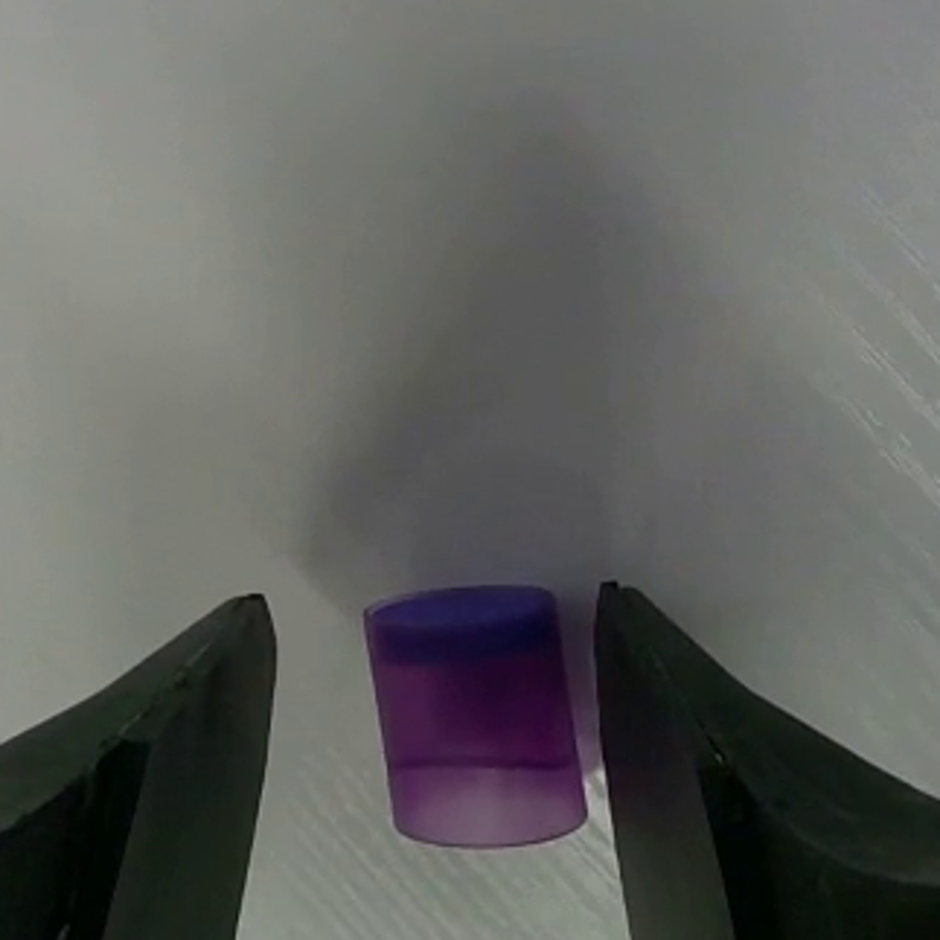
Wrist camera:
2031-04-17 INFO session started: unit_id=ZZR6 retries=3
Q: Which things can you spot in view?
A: I can see two dark gripper fingers, a translucent purple cylindrical object and a grey surface.
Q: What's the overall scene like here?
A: A camera looks past two dark gripper fingers at a grey surface with soft shadows across it. A translucent purple piece, shaped like a short cylinder, lies between the fingers. Fine streaks of light show on parts of the surface.
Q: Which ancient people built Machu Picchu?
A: The Inca
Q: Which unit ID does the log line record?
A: The log line records the unit ID ZZR6.
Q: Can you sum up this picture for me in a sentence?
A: A see-through purple cylinder-shaped object sits between two dark gripper fingers above a plain grey surface.
